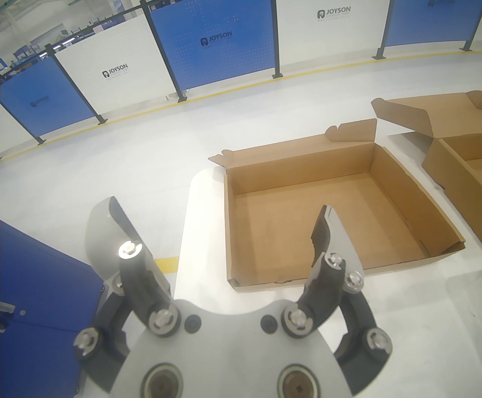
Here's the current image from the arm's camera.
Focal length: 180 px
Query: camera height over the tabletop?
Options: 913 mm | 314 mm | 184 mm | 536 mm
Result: 314 mm
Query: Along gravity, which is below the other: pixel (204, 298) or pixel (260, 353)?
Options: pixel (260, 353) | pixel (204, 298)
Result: pixel (204, 298)
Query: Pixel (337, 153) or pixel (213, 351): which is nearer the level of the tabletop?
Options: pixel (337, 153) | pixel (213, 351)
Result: pixel (337, 153)
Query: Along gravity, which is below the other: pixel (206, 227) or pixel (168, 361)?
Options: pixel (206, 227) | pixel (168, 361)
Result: pixel (206, 227)
